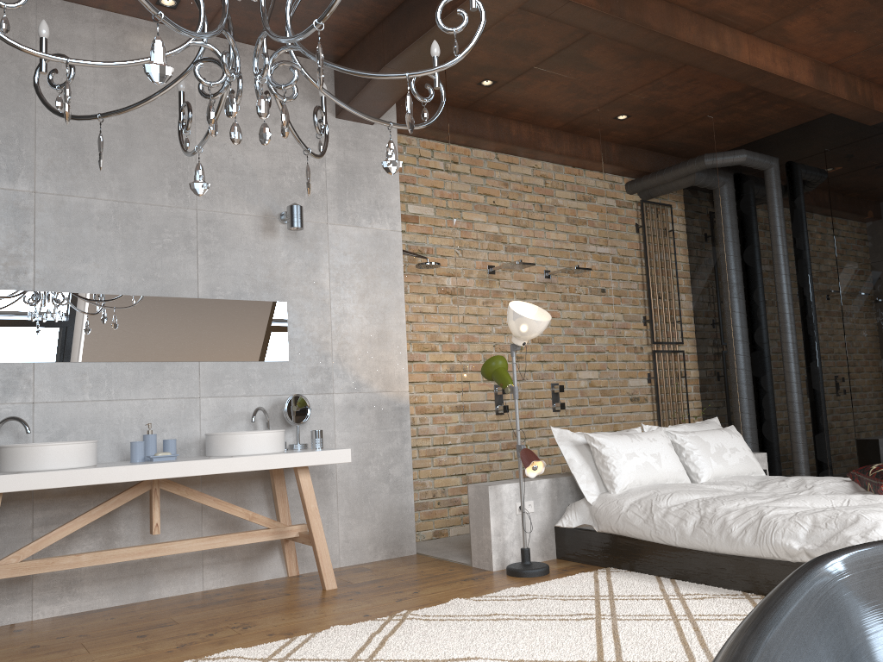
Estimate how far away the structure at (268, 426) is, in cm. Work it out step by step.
Edge pixels: (257, 406), (283, 451)
Real size ≈ 30.7 cm
Size in the image = √((283 − 257)² + (451 − 406)²) = 52 px
Focal length ≈ 760 px
Depth = focal length × real size ÷ size in the image = 760 × 30.7 ÷ 52 = 448.7 cm
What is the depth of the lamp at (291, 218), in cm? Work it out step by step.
Edge pixels: (292, 203), (292, 230)
Real size ≈ 16.9 cm
Size in the image = 230 − 203 = 27 px
Depth = focal length × real size ÷ size in the image = 760 × 16.9 ÷ 27 = 475.7 cm
